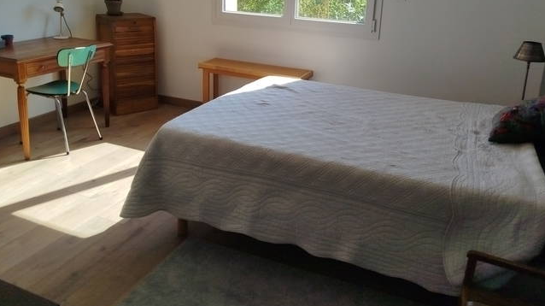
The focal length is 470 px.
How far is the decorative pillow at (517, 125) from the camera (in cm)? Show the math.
Edge pixels: (492, 122), (539, 122)
True size ≈ 27.3 cm
Size in the image = 539 - 492 = 47 px
Depth = focal length * true size / size in the image = 470 * 27.3 / 47 = 273.0 cm
